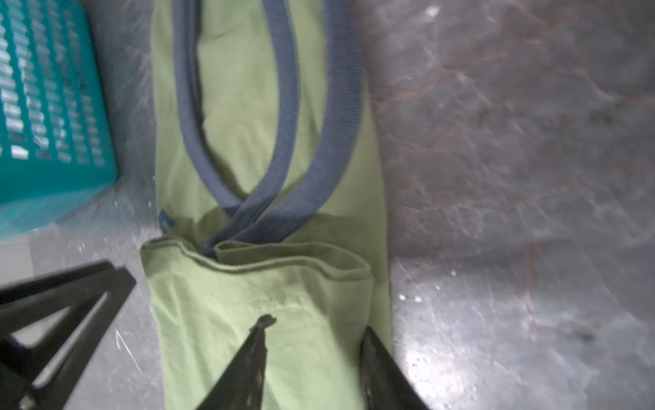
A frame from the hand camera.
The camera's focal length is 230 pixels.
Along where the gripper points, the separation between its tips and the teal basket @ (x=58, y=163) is 13.5 cm.
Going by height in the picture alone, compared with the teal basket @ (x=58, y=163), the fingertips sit lower.
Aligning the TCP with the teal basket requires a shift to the left.
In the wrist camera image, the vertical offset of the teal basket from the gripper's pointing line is 2.8 cm up.
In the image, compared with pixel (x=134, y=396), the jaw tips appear higher.
